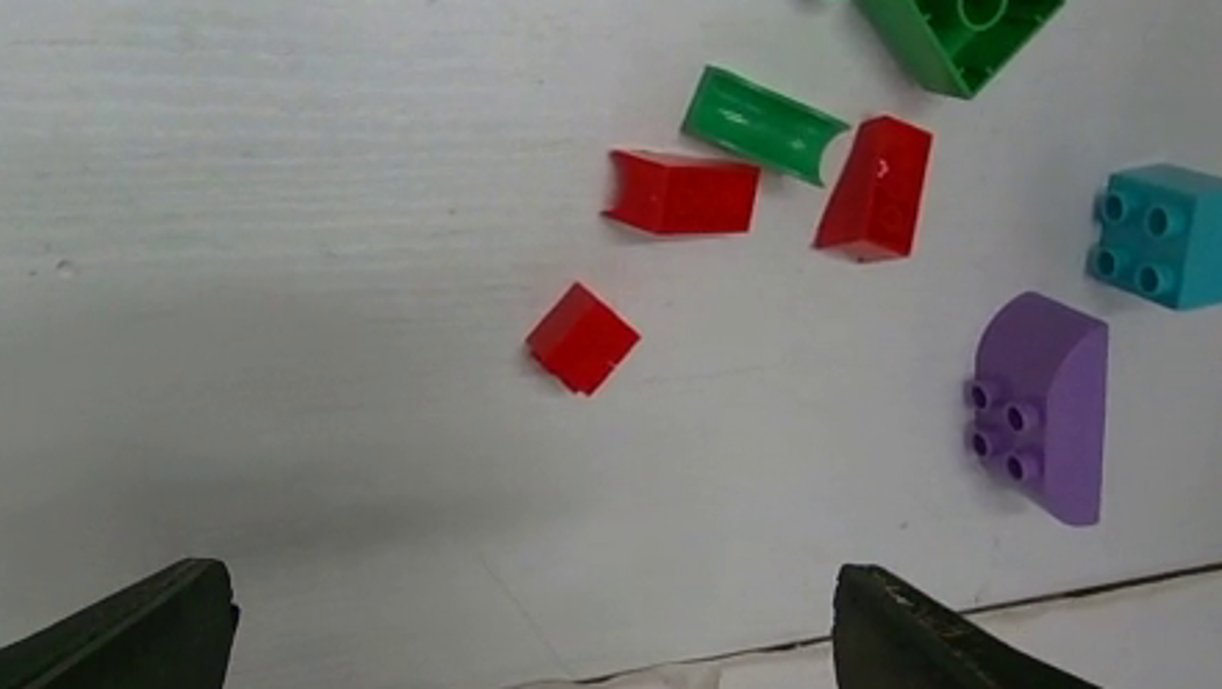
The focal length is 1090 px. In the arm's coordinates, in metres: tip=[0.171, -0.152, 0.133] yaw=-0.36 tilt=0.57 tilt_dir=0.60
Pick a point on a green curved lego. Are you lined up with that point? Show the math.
Green curved lego: at (748, 120)
Spot straight below the gripper: (366, 327)
Gap right in the picture ≈ 0.090 m
Gap up in the picture ≈ 0.044 m
Picture right, in the arm's axes = (cos(yaw), sin(yaw)) = (cos(-0.36), sin(-0.36)) = (0.936, -0.352)
Picture up, in the arm's axes = (-sin(yaw), cos(yaw)) = (0.352, 0.936)
Move = gap right · picture right + gap up · picture up = 0.090 · (0.936, -0.352) + 0.044 · (0.352, 0.936) = (0.100, 0.010) m
New position = tip + move = (0.171, -0.152) + (0.100, 0.010) = (0.271, -0.142) m
Distance to move = √(0.100² + 0.010²) = 0.100 m
Lined up (within 0.02 m)? 0.100 ≥ 0.02, so no
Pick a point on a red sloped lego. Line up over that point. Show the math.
Red sloped lego: at (867, 223)
Spot straight below the gripper: (366, 327)
Gap right in the picture ≈ 0.121 m
Gap up in the picture ≈ 0.019 m
Picture right, in the arm's axes = (cos(yaw), sin(yaw)) = (cos(-0.36), sin(-0.36)) = (0.936, -0.352)
Picture up, in the arm's axes = (-sin(yaw), cos(yaw)) = (0.352, 0.936)
Move = gap right · picture right + gap up · picture up = 0.121 · (0.936, -0.352) + 0.019 · (0.352, 0.936) = (0.120, -0.025) m
New position = tip + move = (0.171, -0.152) + (0.120, -0.025) = (0.291, -0.177) m
Distance to move = √(0.120² + (-0.025)²) = 0.123 m
Lined up before the move (within 0.02 m)? 0.123 ≥ 0.02, so no
